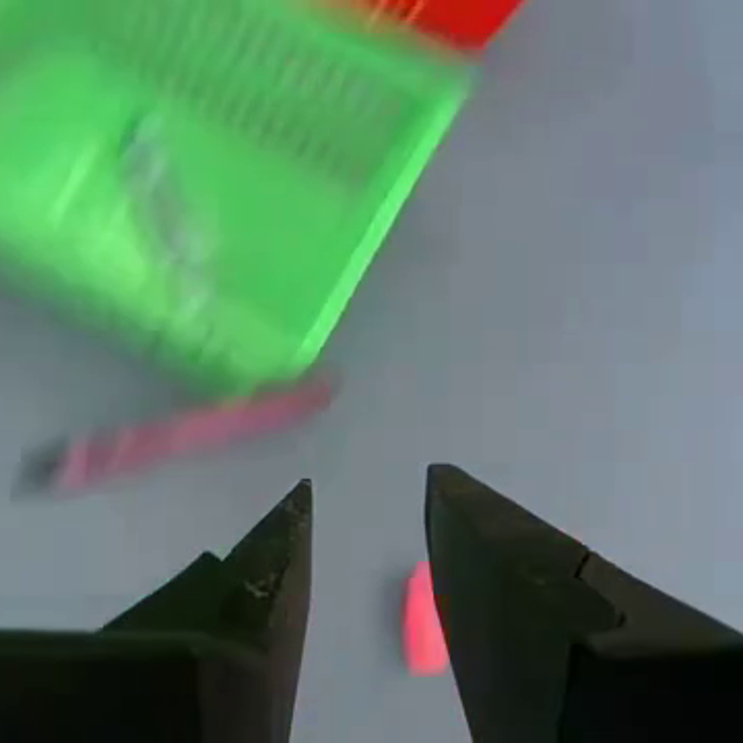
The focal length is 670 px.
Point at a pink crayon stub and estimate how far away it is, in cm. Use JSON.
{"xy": [420, 616], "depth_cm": 17.9}
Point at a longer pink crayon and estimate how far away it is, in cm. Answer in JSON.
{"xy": [174, 438], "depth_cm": 18.9}
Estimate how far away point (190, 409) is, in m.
0.200
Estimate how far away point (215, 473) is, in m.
0.194
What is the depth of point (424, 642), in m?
0.176
